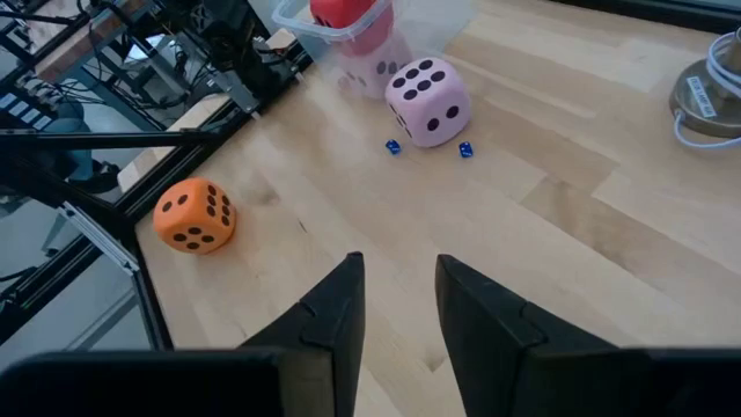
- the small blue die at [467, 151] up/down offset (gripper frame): Down by 4.2 cm.
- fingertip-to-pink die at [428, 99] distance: 35.1 cm.
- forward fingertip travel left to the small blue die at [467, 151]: 35.2 cm.
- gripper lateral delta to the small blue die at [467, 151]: Right by 10.8 cm.
